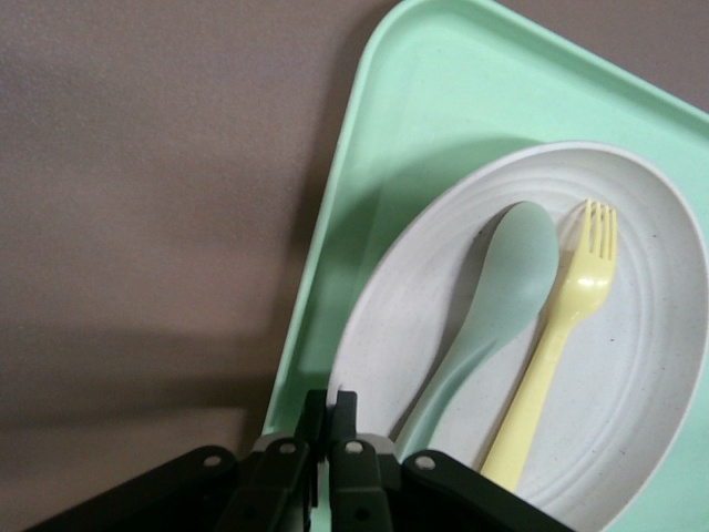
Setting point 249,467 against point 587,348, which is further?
point 587,348

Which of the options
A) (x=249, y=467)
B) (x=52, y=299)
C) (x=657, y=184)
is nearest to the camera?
(x=249, y=467)

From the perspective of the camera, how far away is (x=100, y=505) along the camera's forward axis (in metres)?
0.093

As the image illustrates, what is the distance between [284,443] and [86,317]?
83 millimetres

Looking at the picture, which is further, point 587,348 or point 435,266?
point 587,348

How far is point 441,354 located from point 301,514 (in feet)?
0.312

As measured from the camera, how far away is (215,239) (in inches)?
6.00

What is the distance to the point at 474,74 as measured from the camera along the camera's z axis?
0.161 meters

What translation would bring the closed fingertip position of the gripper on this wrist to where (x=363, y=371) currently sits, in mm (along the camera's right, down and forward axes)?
(13, -22, 9)

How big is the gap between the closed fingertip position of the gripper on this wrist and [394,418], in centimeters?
3.4

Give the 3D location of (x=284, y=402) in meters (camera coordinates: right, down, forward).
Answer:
(-0.030, 0.053, 0.173)

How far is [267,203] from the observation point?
6.08 inches

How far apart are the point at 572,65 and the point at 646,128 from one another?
54 millimetres

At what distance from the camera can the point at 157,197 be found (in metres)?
0.143

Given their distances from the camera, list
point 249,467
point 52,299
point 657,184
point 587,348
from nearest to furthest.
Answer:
point 249,467 → point 52,299 → point 657,184 → point 587,348

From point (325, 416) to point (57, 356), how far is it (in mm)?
94

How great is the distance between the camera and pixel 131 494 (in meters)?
0.097

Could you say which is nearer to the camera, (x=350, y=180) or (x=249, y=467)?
(x=249, y=467)

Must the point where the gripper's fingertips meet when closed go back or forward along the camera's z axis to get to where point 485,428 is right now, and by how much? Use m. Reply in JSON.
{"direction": "forward", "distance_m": 0.044}

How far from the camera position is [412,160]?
163 mm

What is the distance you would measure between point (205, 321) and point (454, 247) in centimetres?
10.1

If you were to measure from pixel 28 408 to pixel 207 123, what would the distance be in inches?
4.58

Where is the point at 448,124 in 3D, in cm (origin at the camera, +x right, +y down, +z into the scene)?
(3.4, -5.6, 16.3)

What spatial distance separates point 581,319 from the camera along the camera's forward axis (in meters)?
0.197

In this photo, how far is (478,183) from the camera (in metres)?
0.157

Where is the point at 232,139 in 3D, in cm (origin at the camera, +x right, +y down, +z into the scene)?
(-4.3, -4.5, 14.5)

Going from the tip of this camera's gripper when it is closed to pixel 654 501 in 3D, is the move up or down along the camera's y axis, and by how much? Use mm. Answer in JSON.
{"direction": "down", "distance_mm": 89}
